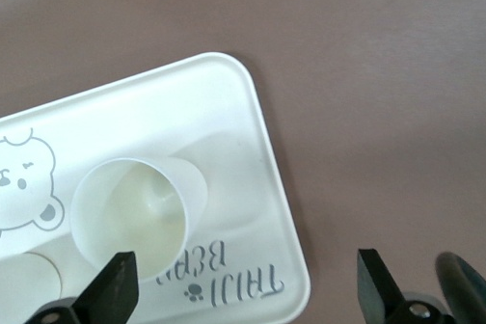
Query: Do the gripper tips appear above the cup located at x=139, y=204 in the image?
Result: No.
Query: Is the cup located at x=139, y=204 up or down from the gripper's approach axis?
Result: In gripper coordinates, pointing straight at the cup located at x=139, y=204 requires the gripper to move down.
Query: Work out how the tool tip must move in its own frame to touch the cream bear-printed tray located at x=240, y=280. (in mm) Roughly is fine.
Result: Go 13 millimeters left, 86 millimeters down and 131 millimeters forward.
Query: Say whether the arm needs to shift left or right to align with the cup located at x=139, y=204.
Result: Confirmed: left.
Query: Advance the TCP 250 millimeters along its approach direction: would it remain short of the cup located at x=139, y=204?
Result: no
